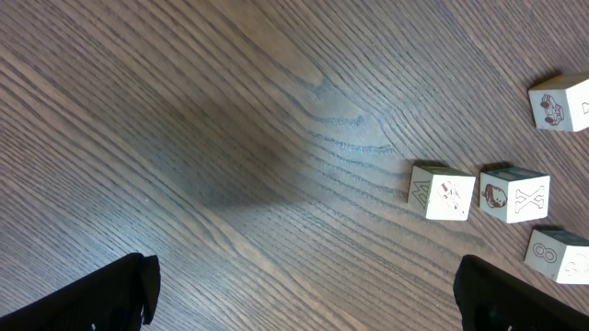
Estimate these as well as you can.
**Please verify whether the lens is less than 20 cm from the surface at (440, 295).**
no

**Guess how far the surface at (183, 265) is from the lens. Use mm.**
222 mm

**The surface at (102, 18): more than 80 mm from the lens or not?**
yes

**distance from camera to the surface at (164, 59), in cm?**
19.1 cm

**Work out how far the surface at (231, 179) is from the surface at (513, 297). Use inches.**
6.8 in

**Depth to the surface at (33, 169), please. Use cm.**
19.7 cm

